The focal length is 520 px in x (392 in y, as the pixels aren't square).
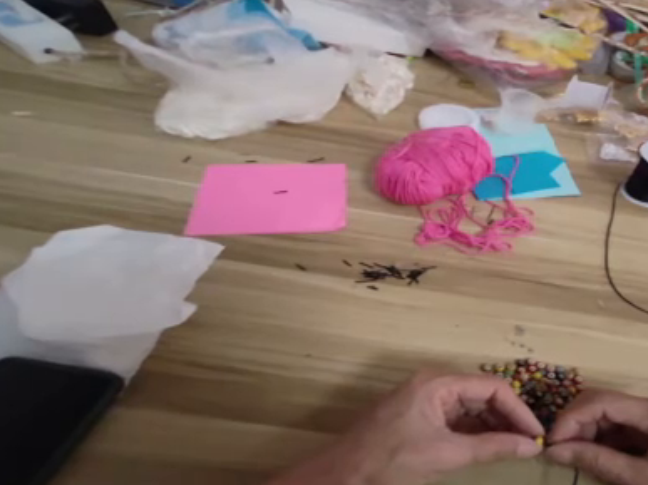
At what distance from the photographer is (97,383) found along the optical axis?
395 mm

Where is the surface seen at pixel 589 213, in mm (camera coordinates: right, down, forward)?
(239, -36, 441)

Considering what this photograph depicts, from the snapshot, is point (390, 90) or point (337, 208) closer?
point (337, 208)

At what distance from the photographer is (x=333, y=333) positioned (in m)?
0.394

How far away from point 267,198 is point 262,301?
138mm

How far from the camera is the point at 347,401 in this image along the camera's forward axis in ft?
1.169

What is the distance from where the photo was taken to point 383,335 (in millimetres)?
386

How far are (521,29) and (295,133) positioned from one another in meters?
0.308

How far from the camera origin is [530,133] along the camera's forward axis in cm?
52.0

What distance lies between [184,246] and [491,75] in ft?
1.282

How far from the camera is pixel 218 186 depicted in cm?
52.1

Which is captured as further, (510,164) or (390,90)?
(390,90)

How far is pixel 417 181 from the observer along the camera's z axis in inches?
17.12

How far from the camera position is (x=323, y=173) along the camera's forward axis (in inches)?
20.51

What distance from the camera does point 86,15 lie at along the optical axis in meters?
0.701

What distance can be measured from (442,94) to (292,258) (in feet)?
1.109

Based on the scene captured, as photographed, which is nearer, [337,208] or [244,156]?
[337,208]

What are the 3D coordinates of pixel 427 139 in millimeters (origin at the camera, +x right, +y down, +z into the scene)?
(86, -120, 450)

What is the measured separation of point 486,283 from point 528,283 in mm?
35

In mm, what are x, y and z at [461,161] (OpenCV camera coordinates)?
(112, -91, 432)

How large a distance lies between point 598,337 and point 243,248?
294 millimetres
